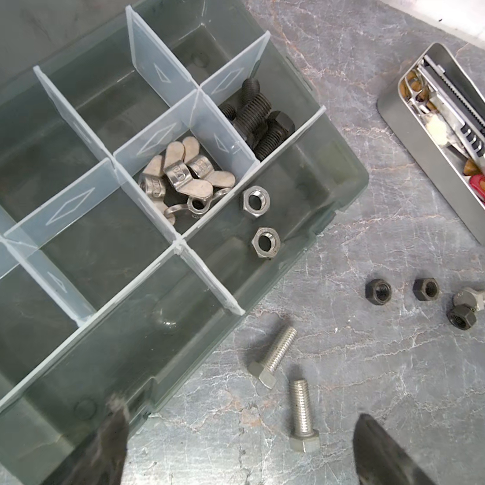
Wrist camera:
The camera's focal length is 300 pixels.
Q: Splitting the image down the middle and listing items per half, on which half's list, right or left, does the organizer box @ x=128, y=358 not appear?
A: right
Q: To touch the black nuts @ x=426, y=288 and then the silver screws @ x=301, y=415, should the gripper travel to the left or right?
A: left
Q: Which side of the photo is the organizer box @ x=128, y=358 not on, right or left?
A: right
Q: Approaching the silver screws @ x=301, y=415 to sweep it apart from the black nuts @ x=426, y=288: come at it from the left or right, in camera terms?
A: right
